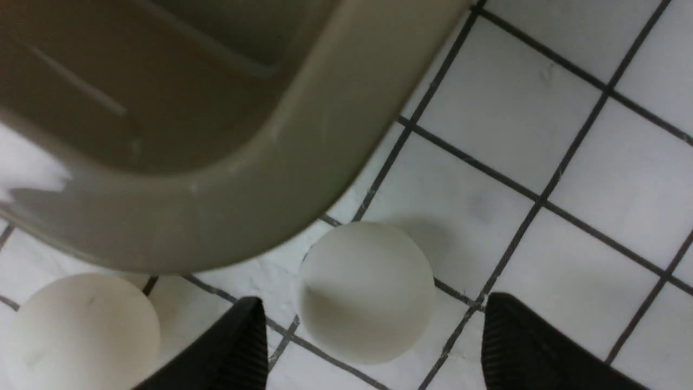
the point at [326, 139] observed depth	6.9 cm
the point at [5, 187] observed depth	6.9 cm
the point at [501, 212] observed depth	15.9 cm
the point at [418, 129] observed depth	15.6 cm
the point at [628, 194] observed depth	15.8 cm
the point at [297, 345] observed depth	16.5 cm
